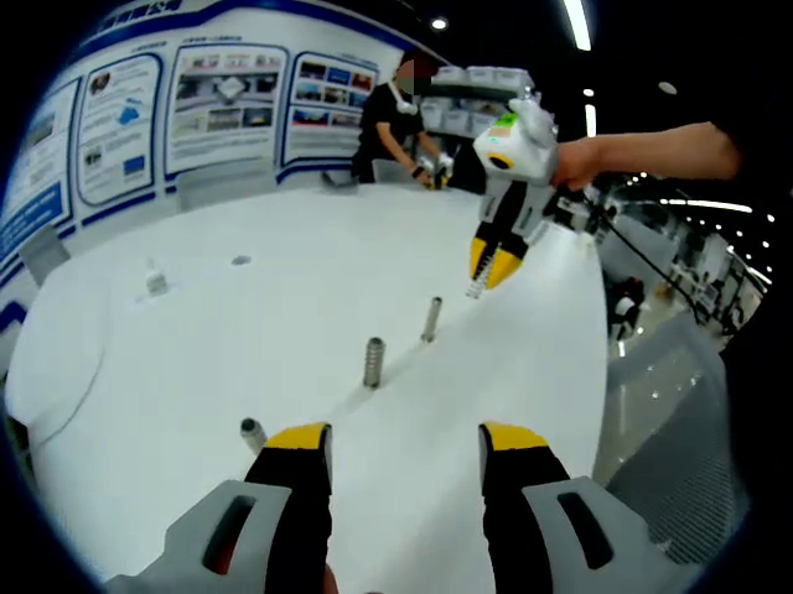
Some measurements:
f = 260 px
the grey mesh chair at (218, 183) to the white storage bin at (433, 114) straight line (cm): 234.4
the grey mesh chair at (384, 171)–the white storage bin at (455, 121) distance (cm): 144.4
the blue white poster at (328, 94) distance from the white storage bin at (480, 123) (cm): 143.3
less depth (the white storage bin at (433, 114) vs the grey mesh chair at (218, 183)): grey mesh chair
